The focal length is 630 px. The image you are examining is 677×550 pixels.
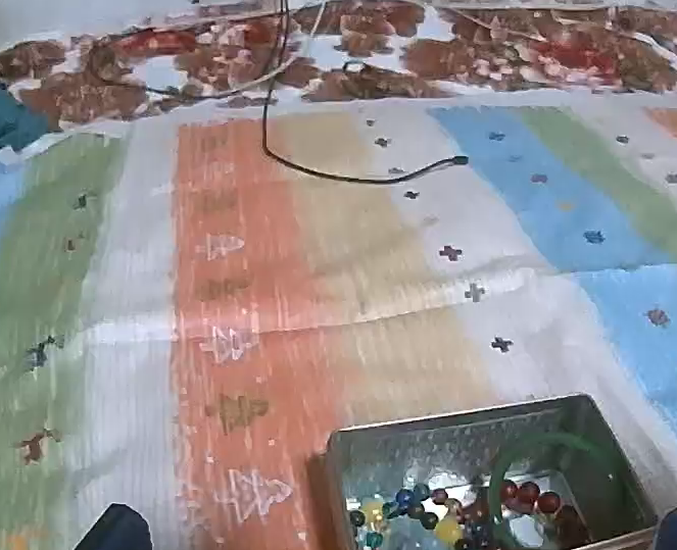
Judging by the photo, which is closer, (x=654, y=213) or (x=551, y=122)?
(x=654, y=213)

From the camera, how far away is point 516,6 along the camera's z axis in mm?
1045

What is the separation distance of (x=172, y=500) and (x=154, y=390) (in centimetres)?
9.3

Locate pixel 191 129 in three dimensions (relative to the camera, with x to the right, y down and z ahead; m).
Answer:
(-0.181, -0.179, 0.741)

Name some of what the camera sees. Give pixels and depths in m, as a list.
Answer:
- striped cloth (290, 278): 0.501 m

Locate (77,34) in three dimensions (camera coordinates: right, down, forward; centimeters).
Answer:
(-46.4, -42.9, 98.3)

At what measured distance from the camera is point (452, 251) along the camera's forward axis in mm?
526

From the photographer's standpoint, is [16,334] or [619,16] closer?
[16,334]

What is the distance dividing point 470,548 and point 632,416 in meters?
0.15

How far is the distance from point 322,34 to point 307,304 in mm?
653

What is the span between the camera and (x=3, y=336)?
444 mm

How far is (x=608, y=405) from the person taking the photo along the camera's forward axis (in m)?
0.38

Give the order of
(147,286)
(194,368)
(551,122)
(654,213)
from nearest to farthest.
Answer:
(194,368), (147,286), (654,213), (551,122)

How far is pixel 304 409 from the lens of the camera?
0.39 metres

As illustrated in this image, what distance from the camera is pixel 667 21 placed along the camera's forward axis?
1072mm

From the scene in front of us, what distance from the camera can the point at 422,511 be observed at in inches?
12.12

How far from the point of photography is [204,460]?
1.140ft
